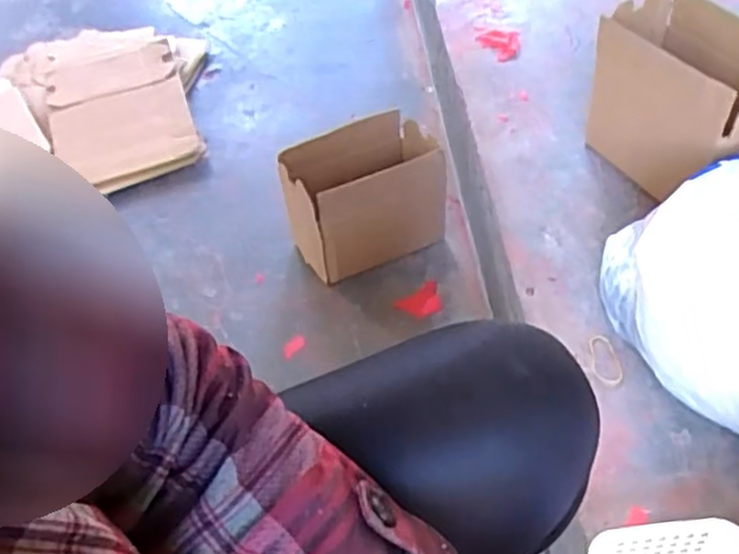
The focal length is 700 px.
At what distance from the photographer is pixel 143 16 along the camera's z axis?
1651 millimetres

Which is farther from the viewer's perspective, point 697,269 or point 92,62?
point 92,62

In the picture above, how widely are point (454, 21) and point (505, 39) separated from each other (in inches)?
4.32

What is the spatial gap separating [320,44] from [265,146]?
0.329 m

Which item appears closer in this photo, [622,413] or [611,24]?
[622,413]

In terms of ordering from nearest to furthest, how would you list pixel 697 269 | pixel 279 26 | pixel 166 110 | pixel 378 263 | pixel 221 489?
1. pixel 221 489
2. pixel 697 269
3. pixel 378 263
4. pixel 166 110
5. pixel 279 26

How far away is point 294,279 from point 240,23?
78.5 centimetres

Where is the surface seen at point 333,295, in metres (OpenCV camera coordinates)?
(-0.053, 0.027, 1.035)

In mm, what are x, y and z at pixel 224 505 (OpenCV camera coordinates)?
(-66, 105, 326)

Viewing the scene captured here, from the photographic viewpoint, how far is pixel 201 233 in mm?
1179

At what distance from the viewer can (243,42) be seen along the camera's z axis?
1.516 metres

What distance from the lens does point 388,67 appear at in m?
1.361

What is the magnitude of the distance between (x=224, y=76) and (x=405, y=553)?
1.287 meters

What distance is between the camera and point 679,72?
0.701 m

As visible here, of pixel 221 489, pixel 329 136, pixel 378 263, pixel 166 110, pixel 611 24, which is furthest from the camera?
pixel 166 110

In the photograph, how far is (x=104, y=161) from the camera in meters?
1.282

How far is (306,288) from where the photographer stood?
1047 mm

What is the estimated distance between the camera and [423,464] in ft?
1.339

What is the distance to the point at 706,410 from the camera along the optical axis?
2.025 ft

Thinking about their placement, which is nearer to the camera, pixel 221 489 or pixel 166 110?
pixel 221 489

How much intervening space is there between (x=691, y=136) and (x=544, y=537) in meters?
0.486

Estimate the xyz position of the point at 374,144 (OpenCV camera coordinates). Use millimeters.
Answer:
(6, -190, 1004)

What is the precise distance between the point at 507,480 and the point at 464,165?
633 mm
